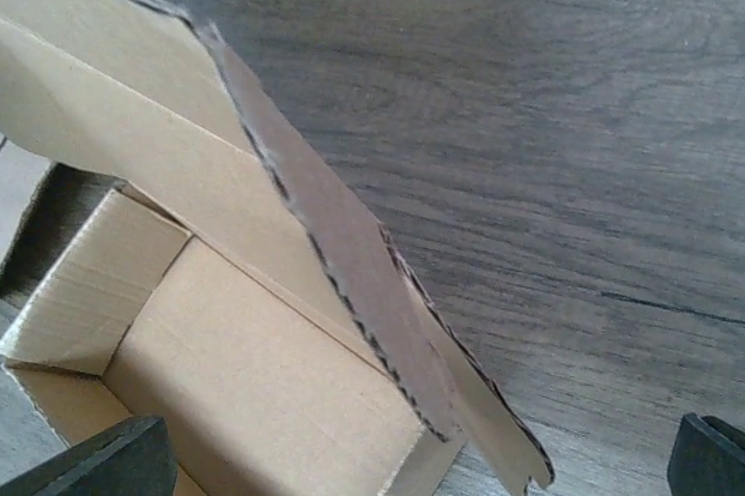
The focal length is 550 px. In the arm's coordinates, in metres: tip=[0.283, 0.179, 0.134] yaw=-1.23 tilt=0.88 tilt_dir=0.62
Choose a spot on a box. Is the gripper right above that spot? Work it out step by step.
Box: at (233, 299)
Going straight down, the gripper lands at: (527, 467)
Gap right in the image ~ -0.137 m
Gap up in the image ~ 0.077 m
Image right, in the arm's axes = (cos(yaw), sin(yaw)) = (cos(-1.23), sin(-1.23)) = (0.334, -0.942)
Image up, in the arm's axes = (-sin(yaw), cos(yaw)) = (0.942, 0.334)
Move = gap right * image right + gap up * image up = -0.137 * (0.334, -0.942) + 0.077 * (0.942, 0.334) = (0.027, 0.155) m
New position = tip + move = (0.283, 0.179) + (0.027, 0.155) = (0.310, 0.334) m
Length of the move = sqrt(0.027**2 + 0.155**2) = 0.157 m
Lined up (within 0.02 m)? 0.157 >= 0.02, so no
